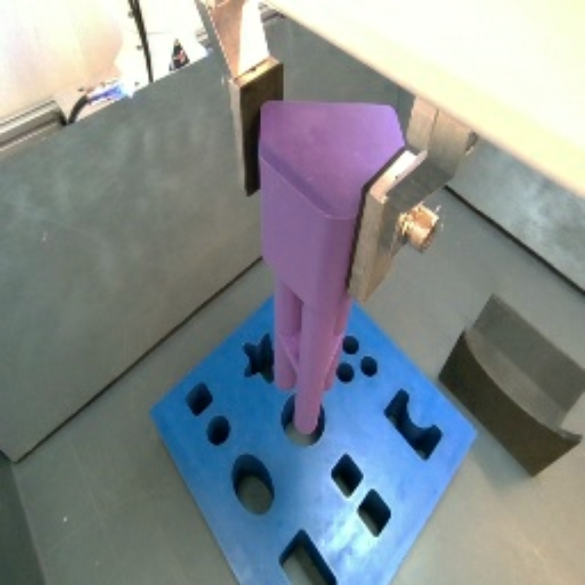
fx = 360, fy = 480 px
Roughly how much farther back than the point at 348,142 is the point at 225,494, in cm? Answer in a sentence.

Taking the point at 348,142 as the reference, the point at 225,494 is farther away by 17.0cm.

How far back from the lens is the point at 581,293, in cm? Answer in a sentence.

Relative to the camera, the point at 581,293 sits at a depth of 48.9cm.

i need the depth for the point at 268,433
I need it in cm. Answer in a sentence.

Along the camera's viewing axis, the point at 268,433 is 34.1cm out.

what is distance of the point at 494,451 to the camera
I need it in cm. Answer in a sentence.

Judging by eye, the point at 494,451 is 38.4cm from the camera.

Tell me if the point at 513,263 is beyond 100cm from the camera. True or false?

False

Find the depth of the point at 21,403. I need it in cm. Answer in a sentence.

The depth at the point at 21,403 is 35.5cm.

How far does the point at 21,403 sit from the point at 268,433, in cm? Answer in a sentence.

In the real scene, the point at 268,433 and the point at 21,403 are separated by 24.9cm, point to point.

